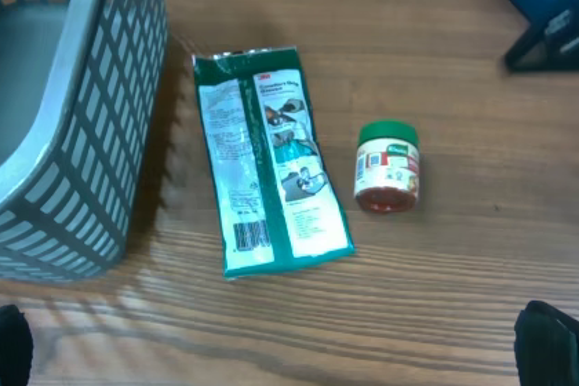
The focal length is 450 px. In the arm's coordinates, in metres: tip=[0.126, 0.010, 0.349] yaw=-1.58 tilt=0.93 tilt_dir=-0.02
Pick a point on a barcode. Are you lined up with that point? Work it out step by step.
Barcode: at (250, 232)
Where the gripper would land if lowered straight down: (271, 383)
Gap right in the picture ≈ -0.026 m
Gap up in the picture ≈ 0.145 m
Picture right, in the arm's axes = (cos(yaw), sin(yaw)) = (cos(-1.58), sin(-1.58)) = (-0.009, -1.000)
Picture up, in the arm's axes = (-sin(yaw), cos(yaw)) = (1.000, -0.009)
Move = gap right × picture right + gap up × picture up = -0.026 × (-0.009, -1.000) + 0.145 × (1.000, -0.009) = (0.145, 0.025) m
Target = tip + move = (0.126, 0.010) + (0.145, 0.025) = (0.271, 0.035) m
Length of the move = √(0.145² + 0.025²) = 0.147 m
Lined up (within 0.02 m)? 0.147 ≥ 0.02, so no
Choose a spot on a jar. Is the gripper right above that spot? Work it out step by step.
Jar: at (388, 155)
Where the gripper would land if lowered straight down: (271, 383)
Gap right in the picture ≈ 0.113 m
Gap up in the picture ≈ 0.213 m
Picture right, in the arm's axes = (cos(yaw), sin(yaw)) = (cos(-1.58), sin(-1.58)) = (-0.009, -1.000)
Picture up, in the arm's axes = (-sin(yaw), cos(yaw)) = (1.000, -0.009)
Move = gap right × picture right + gap up × picture up = 0.113 × (-0.009, -1.000) + 0.213 × (1.000, -0.009) = (0.212, -0.115) m
Target = tip + move = (0.126, 0.010) + (0.212, -0.115) = (0.338, -0.105) m
Length of the move = √(0.212² + (-0.115)²) = 0.241 m
Lined up (within 0.02 m)? 0.241 ≥ 0.02, so no
